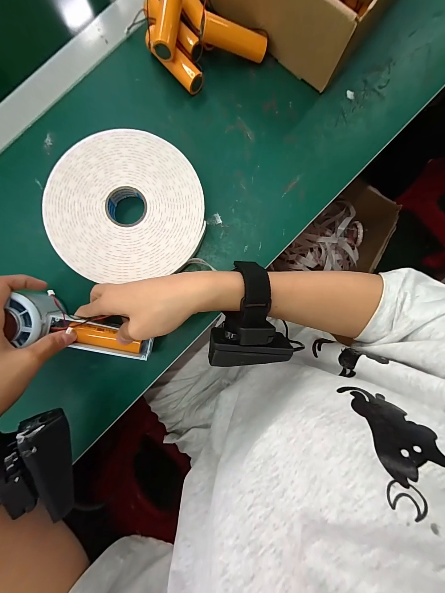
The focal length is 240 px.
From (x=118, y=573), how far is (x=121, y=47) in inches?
21.64

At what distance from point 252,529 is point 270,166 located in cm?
33.3

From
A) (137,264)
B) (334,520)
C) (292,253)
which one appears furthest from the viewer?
(292,253)

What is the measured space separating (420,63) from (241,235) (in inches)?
12.12

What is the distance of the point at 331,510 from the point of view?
147 millimetres

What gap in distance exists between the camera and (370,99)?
0.287 metres

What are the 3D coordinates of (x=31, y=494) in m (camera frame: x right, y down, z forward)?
(-0.130, 0.134, 0.162)

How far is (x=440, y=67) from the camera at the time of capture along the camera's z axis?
29.4 centimetres

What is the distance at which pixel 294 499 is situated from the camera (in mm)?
167

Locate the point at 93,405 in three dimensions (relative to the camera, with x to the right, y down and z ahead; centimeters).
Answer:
(-14.6, 12.4, 27.1)

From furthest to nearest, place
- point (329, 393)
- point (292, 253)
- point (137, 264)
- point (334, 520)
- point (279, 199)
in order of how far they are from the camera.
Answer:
point (292, 253)
point (279, 199)
point (137, 264)
point (329, 393)
point (334, 520)

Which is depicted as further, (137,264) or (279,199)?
(279,199)

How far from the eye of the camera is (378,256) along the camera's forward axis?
2.255ft

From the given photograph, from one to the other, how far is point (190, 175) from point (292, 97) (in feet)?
0.522

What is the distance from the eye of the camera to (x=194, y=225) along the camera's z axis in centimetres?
25.6

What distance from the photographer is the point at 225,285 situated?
19.2cm

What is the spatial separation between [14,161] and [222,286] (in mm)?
305

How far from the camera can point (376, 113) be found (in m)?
0.288

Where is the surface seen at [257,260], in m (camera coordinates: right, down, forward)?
(0.040, -0.042, 0.278)

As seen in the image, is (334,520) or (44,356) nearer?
(334,520)

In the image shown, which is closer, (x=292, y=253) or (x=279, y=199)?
(x=279, y=199)

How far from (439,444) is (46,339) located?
28.4 cm

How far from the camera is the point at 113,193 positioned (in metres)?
0.254
